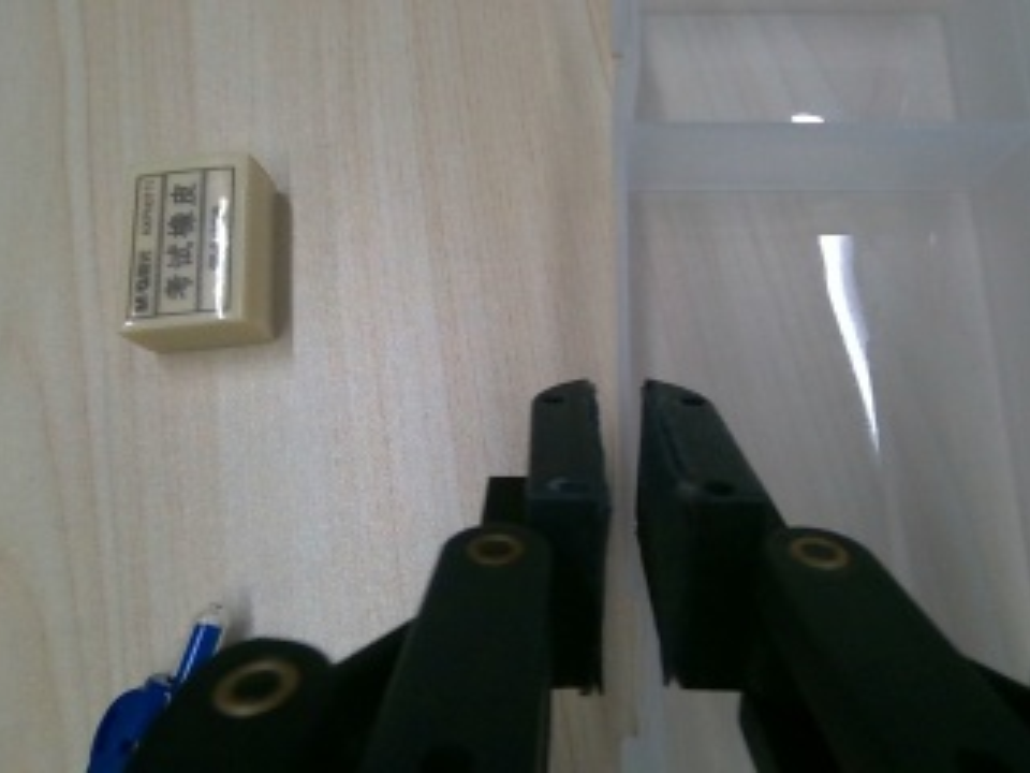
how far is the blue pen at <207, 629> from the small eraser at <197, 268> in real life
5.9 cm.
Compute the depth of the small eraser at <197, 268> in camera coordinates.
11.8 cm.
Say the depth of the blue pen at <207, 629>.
11.2 cm.
